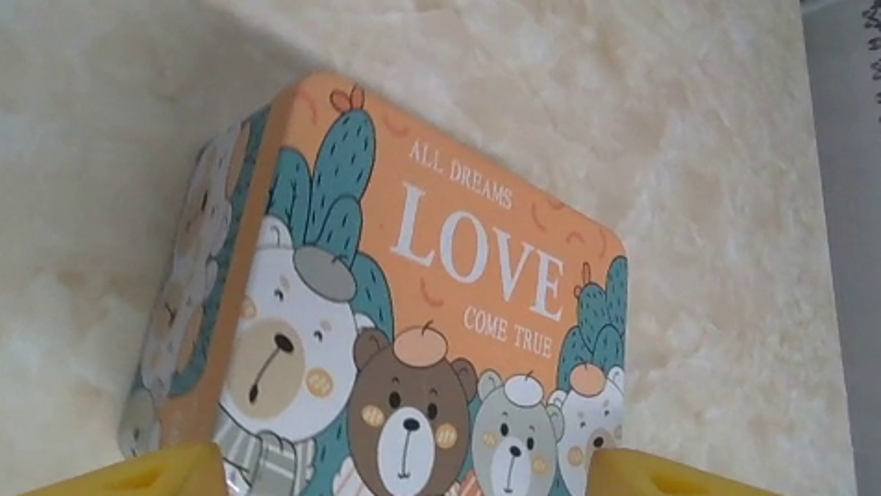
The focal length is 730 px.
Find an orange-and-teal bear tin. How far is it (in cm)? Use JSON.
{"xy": [389, 324], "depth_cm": 22.5}
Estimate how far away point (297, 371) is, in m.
0.201
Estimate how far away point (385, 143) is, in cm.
23.8
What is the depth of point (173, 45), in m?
0.278
